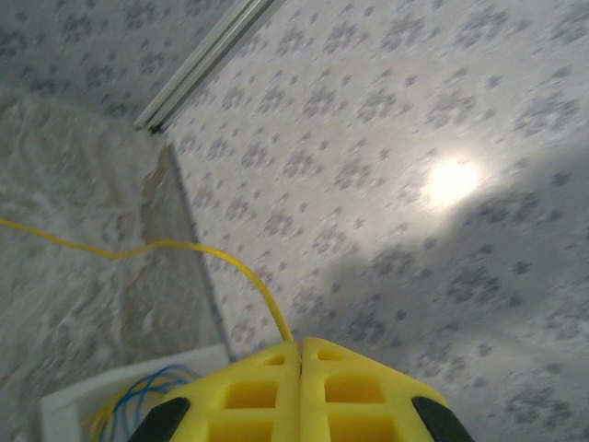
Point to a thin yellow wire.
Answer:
(197,247)

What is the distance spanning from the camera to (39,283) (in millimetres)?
397

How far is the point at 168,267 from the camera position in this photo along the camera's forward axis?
1.758 feet

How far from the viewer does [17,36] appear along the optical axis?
480mm

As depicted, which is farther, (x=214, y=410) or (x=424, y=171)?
(x=424, y=171)

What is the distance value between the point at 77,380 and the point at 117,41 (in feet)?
1.534

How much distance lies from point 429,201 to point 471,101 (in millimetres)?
111

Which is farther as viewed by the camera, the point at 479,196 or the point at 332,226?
the point at 332,226

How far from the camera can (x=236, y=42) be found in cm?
57.8

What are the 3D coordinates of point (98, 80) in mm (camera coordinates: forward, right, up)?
(583, -322, 231)

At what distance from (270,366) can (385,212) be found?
0.364 meters

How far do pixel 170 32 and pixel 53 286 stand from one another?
0.404m

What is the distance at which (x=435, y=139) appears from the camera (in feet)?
1.282

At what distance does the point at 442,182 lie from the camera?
384 millimetres

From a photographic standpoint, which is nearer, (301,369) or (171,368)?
(301,369)

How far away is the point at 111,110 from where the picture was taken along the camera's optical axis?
64.8cm

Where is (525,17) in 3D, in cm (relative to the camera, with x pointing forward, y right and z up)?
(34.6, 22.4, 19.9)

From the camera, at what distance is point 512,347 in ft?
1.100
